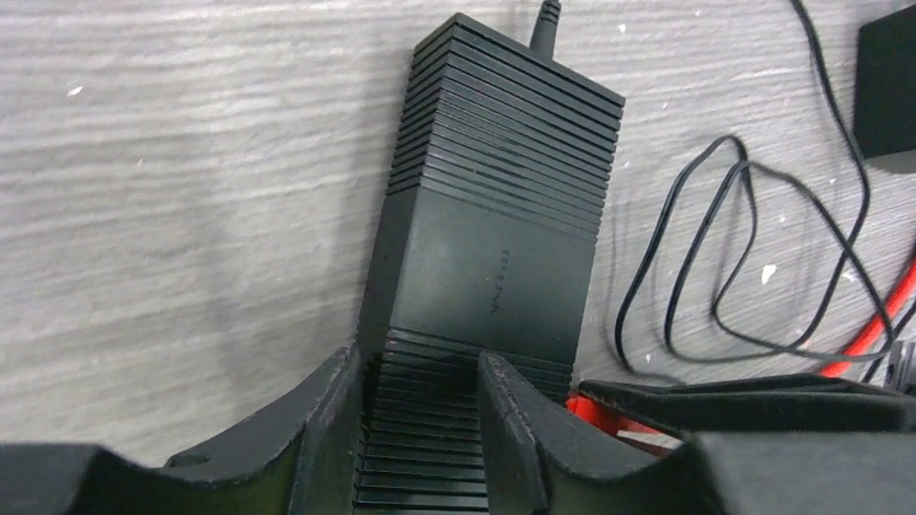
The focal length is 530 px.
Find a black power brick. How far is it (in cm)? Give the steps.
Pixel: (510, 122)
Edge pixels: (375, 242), (588, 283)
Span in pixels = √((588 - 375)² + (283 - 242)²) = 217 px
Physical span ≈ 6.7 cm
Depth = focal length · physical span / span in pixels = 530 · 6.7 / 217 = 16.4 cm
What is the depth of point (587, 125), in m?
0.17
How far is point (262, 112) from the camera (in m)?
0.15
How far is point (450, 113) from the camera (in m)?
0.15
